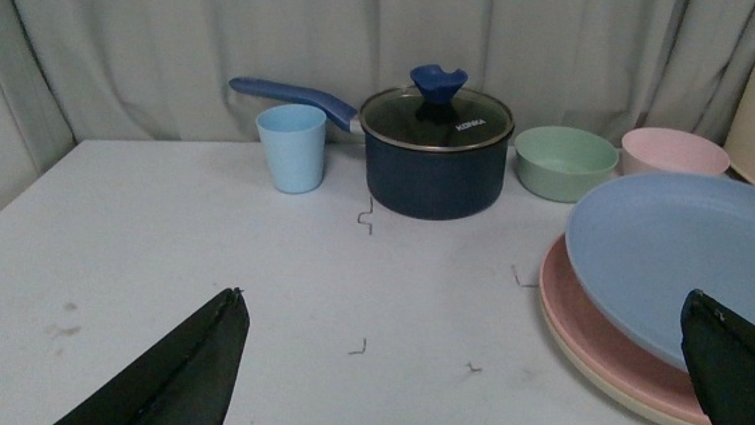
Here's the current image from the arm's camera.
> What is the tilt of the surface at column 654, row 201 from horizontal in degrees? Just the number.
54
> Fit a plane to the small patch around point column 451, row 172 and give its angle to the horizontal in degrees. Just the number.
81
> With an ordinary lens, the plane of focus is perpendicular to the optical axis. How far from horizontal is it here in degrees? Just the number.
56
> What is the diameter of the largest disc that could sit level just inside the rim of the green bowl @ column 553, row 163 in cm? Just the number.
11.2
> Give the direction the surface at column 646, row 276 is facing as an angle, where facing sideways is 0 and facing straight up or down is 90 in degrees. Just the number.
65
